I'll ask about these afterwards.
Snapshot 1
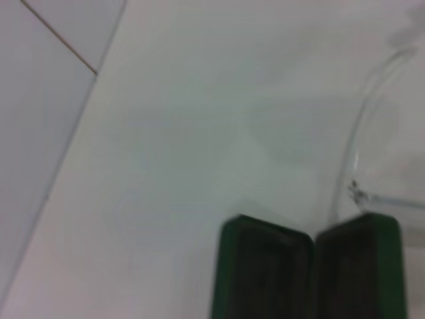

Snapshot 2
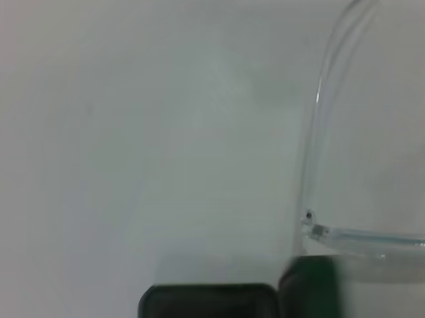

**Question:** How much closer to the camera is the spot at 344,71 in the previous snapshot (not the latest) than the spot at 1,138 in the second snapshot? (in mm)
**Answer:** 63 mm.

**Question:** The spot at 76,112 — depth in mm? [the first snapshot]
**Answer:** 409 mm.

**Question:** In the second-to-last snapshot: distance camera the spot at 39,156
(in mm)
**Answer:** 371 mm.

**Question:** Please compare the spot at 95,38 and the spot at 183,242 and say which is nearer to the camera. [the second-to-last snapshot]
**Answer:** The spot at 183,242.

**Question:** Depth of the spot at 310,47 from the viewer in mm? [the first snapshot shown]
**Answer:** 347 mm.

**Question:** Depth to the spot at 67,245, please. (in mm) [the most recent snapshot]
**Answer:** 342 mm.

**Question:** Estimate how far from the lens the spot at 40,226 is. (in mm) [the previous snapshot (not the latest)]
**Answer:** 371 mm.

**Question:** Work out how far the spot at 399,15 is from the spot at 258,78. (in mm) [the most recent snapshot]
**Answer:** 77 mm.

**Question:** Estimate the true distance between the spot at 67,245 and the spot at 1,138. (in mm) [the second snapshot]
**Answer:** 94 mm.

